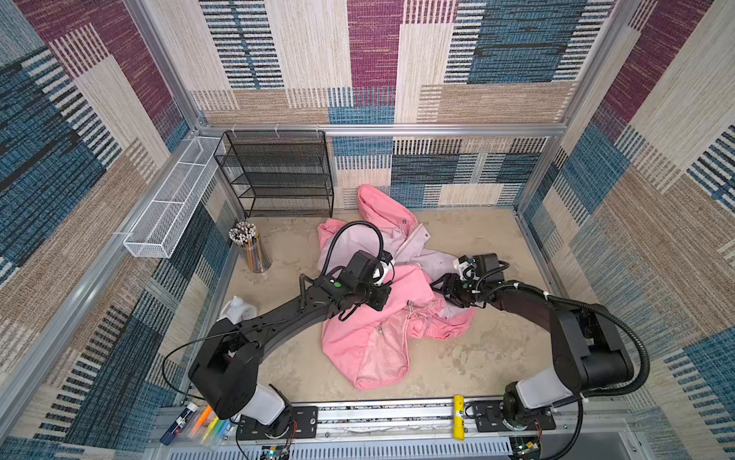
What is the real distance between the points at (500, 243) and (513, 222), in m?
0.140
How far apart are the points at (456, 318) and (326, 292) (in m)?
0.494
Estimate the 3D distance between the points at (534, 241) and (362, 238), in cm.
70.0
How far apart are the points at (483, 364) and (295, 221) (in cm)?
85.3
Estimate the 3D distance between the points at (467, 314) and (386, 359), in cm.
29.3
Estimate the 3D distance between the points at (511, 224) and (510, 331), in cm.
46.7
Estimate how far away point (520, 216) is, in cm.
125.8
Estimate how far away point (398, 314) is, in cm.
84.0
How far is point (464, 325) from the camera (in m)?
0.894
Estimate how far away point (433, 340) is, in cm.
87.1
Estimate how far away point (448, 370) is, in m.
0.830
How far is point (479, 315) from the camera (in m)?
0.930
